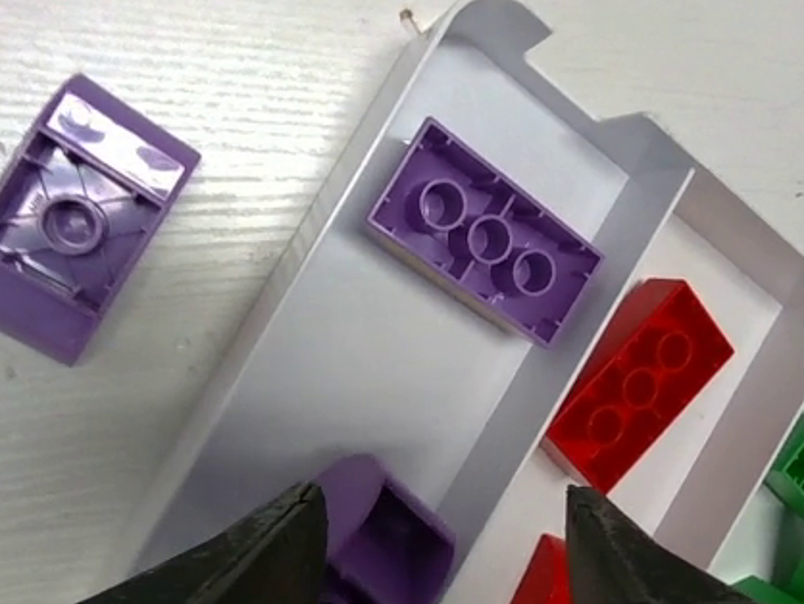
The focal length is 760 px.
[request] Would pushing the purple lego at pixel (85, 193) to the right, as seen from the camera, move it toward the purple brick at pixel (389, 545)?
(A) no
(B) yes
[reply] (B) yes
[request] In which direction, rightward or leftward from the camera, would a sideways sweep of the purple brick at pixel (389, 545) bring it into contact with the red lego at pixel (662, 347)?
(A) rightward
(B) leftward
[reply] (A) rightward
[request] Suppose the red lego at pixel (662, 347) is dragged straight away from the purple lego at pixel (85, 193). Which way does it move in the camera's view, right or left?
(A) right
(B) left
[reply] (A) right
